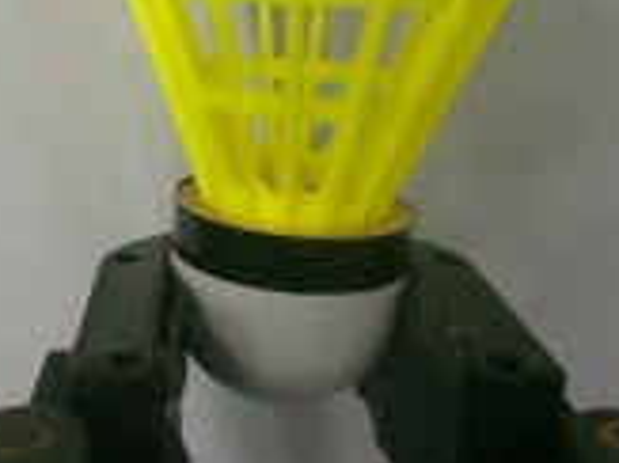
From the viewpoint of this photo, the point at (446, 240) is 13.6 cm away.
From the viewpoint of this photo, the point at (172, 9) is 6.5 cm away.
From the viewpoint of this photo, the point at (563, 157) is 13.7 cm away.
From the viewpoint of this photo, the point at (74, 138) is 12.9 cm away.
